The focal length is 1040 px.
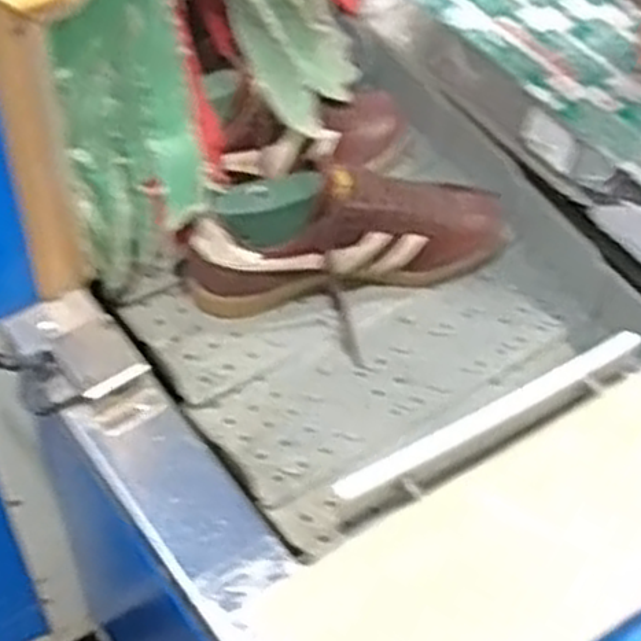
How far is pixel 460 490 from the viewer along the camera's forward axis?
2.692ft

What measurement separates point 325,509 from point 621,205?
0.418m

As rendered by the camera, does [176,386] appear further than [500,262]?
No

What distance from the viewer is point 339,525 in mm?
852

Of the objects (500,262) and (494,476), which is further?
(500,262)

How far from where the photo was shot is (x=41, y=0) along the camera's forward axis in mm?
732

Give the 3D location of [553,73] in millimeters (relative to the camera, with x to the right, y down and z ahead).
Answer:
(275, -283, 1304)

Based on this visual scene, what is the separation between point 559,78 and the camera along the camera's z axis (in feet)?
4.265

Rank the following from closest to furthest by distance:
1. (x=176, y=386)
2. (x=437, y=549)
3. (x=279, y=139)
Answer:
(x=437, y=549)
(x=176, y=386)
(x=279, y=139)

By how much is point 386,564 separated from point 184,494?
0.562 feet

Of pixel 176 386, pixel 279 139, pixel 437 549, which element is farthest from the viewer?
pixel 279 139

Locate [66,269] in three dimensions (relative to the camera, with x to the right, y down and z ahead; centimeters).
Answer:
(-21.7, -4.0, 90.6)

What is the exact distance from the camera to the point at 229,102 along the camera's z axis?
96.8cm

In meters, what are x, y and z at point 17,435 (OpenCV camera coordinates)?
(-0.295, 0.113, 1.002)

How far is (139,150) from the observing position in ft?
2.994

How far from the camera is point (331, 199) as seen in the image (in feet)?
3.002

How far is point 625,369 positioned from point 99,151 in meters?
0.474

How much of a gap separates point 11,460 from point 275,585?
1.305 ft

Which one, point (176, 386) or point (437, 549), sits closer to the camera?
point (437, 549)

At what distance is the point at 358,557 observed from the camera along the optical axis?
763 millimetres

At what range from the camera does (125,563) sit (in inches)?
49.21

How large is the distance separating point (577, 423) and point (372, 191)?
0.867ft

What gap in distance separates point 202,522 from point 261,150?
1.253 ft
